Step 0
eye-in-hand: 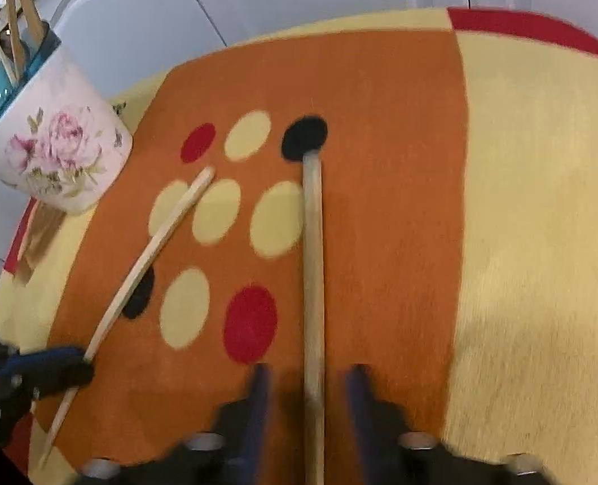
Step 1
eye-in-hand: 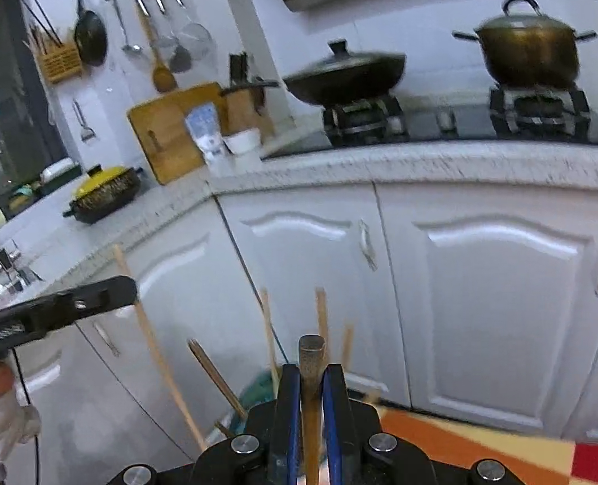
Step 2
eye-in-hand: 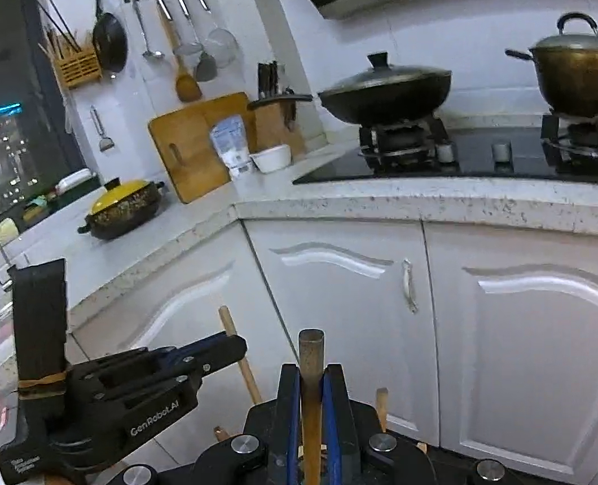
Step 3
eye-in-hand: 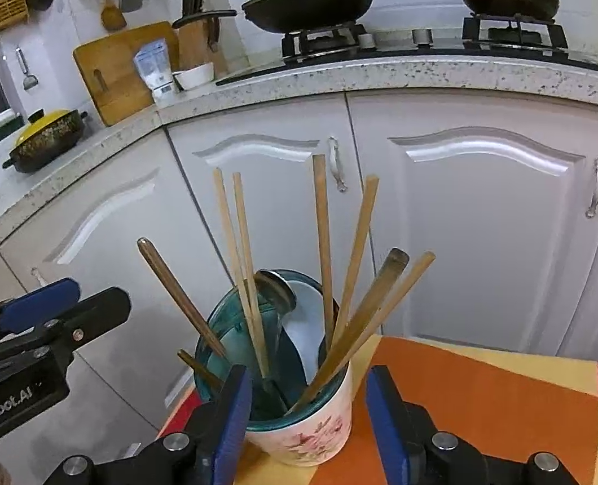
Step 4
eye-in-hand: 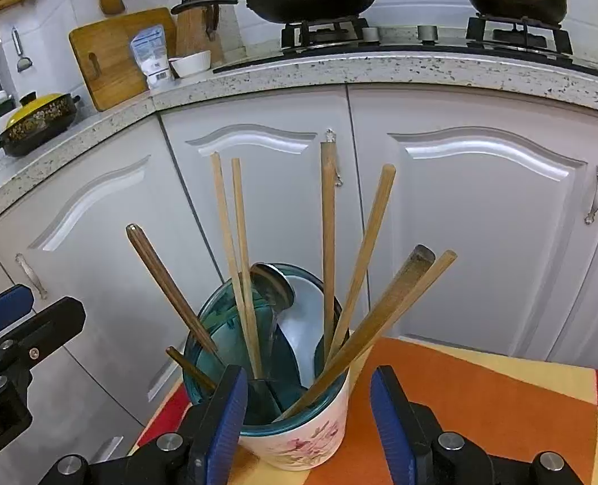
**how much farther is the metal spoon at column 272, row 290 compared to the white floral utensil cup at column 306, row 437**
2 inches

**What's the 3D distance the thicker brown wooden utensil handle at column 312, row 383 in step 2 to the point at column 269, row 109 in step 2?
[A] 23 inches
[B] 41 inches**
[B] 41 inches

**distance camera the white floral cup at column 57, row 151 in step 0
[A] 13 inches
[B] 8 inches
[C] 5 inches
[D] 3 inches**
[B] 8 inches

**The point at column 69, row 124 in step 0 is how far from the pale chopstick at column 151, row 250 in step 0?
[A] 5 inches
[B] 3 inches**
[A] 5 inches

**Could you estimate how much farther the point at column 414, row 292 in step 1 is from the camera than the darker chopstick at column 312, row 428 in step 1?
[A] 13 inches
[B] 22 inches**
[B] 22 inches

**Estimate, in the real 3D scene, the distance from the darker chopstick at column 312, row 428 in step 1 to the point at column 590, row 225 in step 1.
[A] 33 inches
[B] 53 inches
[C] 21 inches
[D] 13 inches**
[C] 21 inches

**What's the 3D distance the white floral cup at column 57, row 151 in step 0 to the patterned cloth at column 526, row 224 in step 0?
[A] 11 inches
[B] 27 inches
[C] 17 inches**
[A] 11 inches

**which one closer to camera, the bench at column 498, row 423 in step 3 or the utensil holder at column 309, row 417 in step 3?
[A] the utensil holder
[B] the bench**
[A] the utensil holder

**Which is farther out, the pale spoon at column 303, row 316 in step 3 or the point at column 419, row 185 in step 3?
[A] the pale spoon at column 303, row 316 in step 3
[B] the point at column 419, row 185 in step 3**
[B] the point at column 419, row 185 in step 3

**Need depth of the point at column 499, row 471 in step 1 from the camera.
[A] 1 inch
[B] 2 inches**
[B] 2 inches

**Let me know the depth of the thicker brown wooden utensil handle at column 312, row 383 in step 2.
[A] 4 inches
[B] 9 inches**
[A] 4 inches

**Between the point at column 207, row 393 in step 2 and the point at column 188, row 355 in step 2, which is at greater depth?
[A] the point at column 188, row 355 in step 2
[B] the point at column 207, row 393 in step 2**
[B] the point at column 207, row 393 in step 2

